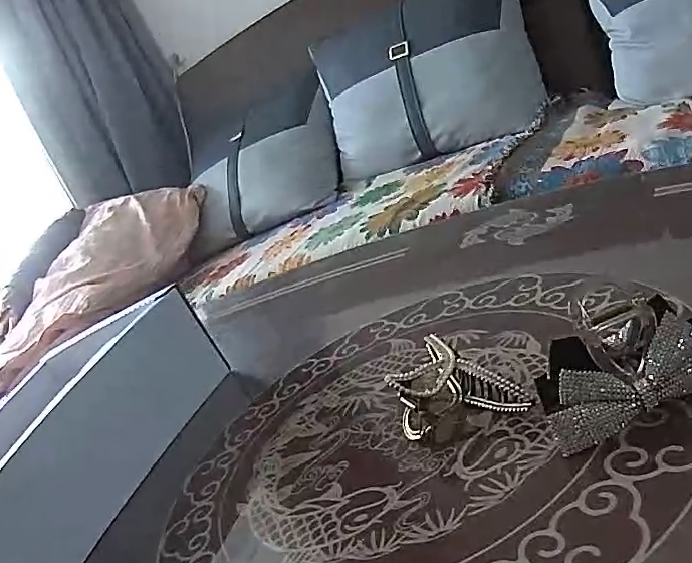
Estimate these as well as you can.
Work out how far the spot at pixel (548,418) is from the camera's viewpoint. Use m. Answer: about 0.284 metres
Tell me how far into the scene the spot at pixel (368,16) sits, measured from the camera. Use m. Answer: about 1.564 metres
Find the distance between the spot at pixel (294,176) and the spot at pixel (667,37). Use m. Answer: about 0.944 metres
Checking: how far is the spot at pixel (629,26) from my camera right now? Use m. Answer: about 1.105 metres
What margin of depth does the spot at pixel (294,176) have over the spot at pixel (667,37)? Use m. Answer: about 0.565 metres
